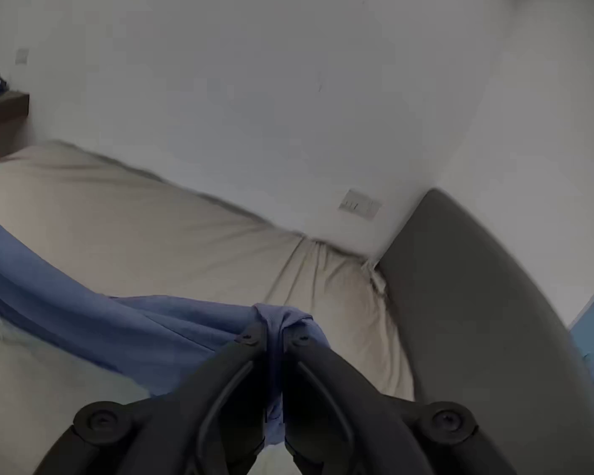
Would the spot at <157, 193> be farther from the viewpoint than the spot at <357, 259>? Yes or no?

no

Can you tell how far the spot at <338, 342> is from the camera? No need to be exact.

70cm

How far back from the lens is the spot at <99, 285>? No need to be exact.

47cm

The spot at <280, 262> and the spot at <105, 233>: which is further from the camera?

the spot at <280, 262>

